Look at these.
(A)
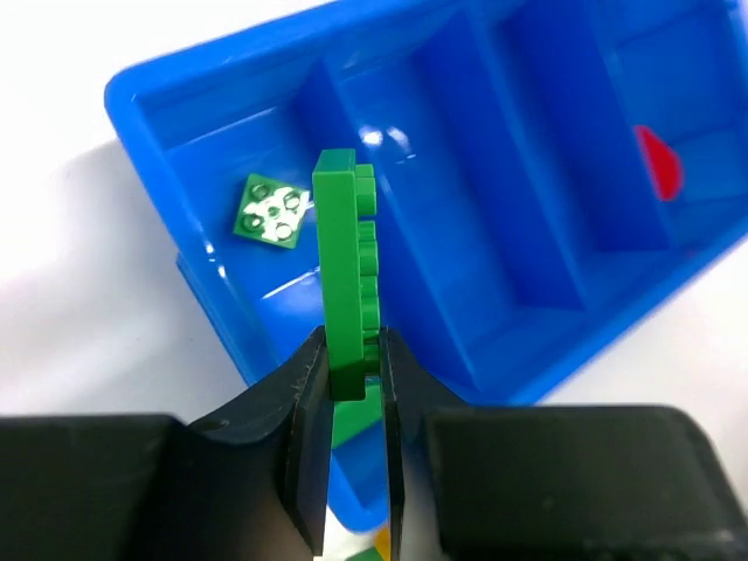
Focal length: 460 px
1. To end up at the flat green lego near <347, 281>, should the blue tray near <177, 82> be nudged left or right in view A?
Right.
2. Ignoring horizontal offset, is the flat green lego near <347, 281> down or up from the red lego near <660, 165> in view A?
Down.
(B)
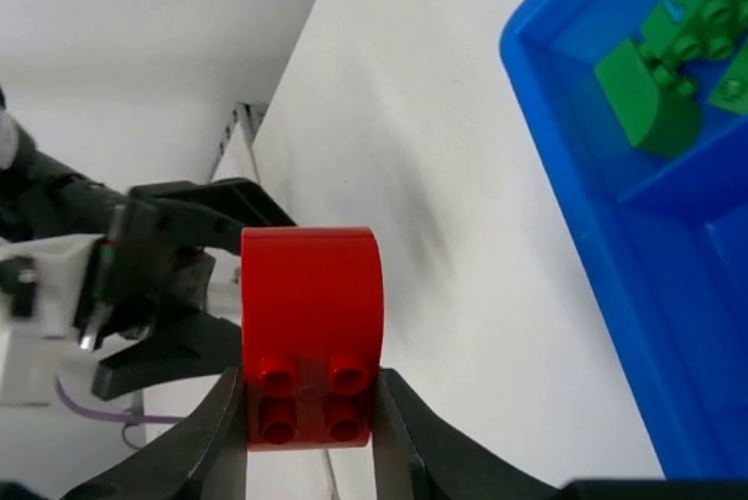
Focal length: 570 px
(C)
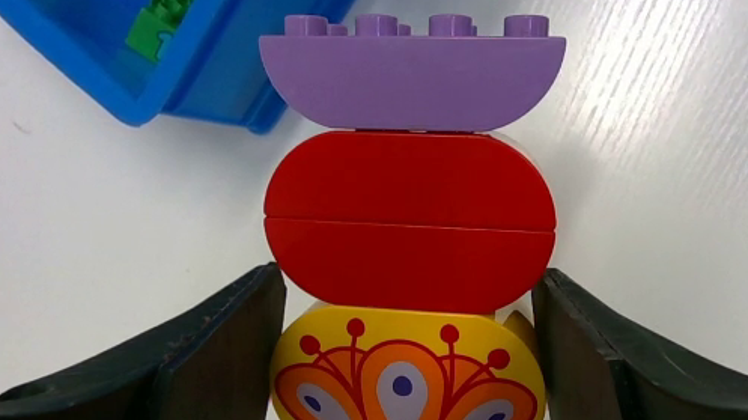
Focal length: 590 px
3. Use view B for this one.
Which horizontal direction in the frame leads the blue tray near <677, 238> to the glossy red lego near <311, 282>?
Left.
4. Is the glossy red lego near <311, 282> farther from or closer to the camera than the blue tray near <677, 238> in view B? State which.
Closer.
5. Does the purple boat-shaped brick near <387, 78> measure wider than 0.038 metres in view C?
Nope.
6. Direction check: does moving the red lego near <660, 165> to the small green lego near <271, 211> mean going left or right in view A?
Left.
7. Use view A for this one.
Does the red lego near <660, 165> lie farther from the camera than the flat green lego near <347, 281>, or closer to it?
Farther.
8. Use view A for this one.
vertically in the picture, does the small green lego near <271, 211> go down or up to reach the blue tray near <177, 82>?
Up.
